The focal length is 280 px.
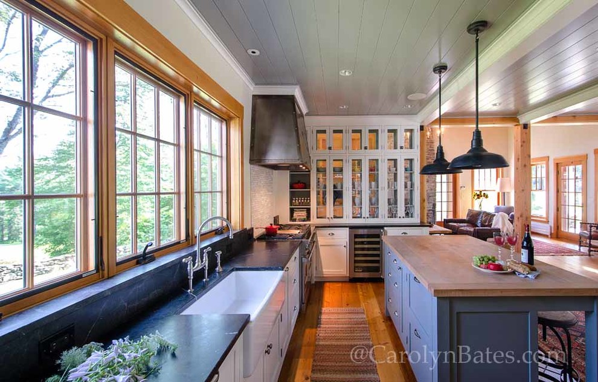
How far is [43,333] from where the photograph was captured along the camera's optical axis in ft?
2.96

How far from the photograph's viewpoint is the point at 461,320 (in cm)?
162

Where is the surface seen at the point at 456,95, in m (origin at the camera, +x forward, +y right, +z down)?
(3.27, 1.83, -1.11)

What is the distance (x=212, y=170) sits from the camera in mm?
2645

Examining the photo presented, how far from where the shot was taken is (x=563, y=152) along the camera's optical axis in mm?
7598

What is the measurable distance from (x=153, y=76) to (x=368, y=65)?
196 centimetres

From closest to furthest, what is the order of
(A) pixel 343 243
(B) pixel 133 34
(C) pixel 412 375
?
1. (B) pixel 133 34
2. (C) pixel 412 375
3. (A) pixel 343 243

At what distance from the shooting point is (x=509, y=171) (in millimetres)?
9211

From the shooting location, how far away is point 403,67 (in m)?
2.84

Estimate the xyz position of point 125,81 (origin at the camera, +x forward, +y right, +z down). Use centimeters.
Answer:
(156, -96, -60)

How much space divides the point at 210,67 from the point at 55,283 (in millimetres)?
1808

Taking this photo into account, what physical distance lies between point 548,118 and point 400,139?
2550 mm

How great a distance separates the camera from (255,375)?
4.78ft

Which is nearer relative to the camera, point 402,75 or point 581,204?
point 402,75

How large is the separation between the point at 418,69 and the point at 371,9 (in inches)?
49.6

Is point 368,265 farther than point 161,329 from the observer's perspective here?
Yes

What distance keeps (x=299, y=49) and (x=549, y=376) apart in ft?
10.7

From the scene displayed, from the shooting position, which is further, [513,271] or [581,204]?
[581,204]

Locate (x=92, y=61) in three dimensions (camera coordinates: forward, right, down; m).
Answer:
(1.29, -0.95, -0.59)

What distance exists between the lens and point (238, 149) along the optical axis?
9.77 feet

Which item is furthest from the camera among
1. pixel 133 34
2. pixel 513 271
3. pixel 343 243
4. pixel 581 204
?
pixel 581 204

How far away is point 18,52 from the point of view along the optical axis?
986mm

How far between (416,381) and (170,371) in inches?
76.9
